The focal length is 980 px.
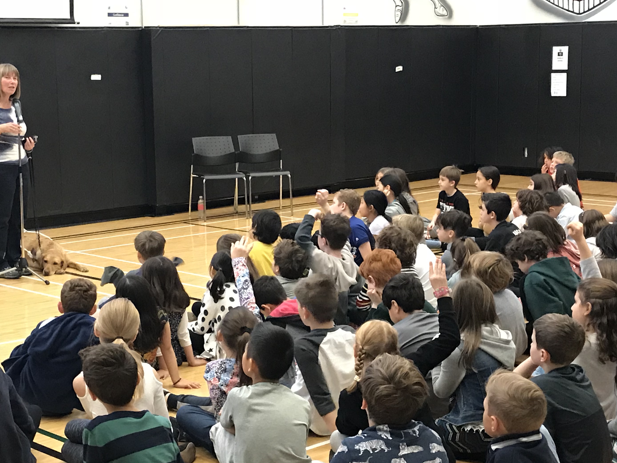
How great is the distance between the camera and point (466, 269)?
15.7ft

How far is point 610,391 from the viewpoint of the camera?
14.3 feet

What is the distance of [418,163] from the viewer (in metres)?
15.1

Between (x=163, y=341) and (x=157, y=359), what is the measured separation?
1.71 ft

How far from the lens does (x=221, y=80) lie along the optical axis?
1223 cm

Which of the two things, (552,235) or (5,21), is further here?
(5,21)

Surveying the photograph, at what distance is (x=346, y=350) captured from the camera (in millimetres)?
4241

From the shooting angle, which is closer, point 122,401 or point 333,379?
point 122,401

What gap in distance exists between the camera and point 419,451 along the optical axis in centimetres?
298

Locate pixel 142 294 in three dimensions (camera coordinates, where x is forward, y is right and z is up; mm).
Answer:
(4845, -830, -313)

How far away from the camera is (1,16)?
1023 centimetres

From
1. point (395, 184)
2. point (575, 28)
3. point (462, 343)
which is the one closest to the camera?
point (462, 343)

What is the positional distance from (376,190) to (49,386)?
331cm

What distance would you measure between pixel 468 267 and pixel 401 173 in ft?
10.0

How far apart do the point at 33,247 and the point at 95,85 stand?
3240 mm

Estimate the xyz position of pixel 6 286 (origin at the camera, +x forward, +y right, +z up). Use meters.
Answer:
(8.06, -2.53, -0.46)

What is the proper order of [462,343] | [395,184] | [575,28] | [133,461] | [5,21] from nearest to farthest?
1. [133,461]
2. [462,343]
3. [395,184]
4. [5,21]
5. [575,28]

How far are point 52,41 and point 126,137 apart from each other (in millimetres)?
1449

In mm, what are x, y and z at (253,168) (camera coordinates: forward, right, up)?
(12570, -706, 808)

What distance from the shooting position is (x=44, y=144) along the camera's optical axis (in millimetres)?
10759

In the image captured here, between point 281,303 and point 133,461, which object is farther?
point 281,303

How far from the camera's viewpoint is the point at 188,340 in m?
5.67

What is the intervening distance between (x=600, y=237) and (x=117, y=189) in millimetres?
7321
